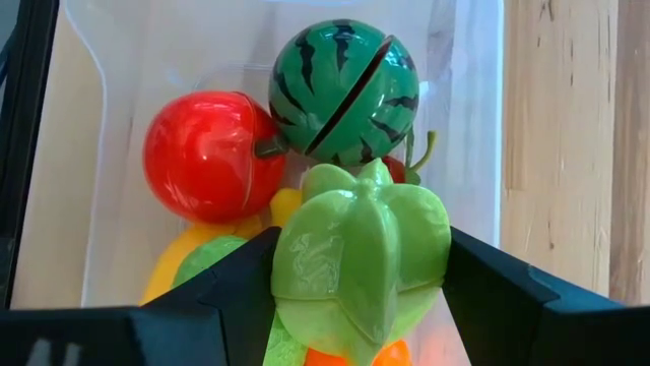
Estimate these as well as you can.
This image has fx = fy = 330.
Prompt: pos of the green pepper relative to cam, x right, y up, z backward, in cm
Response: (0.8, -1.9, -8.2)

